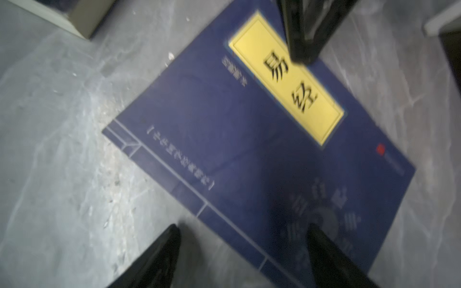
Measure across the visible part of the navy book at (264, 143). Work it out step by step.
Actual size: about 20.6 cm
Endpoints: (177, 56), (376, 255)
Apparent size = sqrt((376 - 177)^2 + (255 - 56)^2) = 281 px
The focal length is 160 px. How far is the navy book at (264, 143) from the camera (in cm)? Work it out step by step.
Distance = focal length * actual size / apparent size = 160 * 20.6 / 281 = 11.7 cm
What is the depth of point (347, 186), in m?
0.123
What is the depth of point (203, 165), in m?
0.101
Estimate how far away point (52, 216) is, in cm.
8.3
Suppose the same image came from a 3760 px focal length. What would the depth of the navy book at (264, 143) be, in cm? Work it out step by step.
Distance = focal length * actual size / apparent size = 3760 * 20.6 / 281 = 275.6 cm
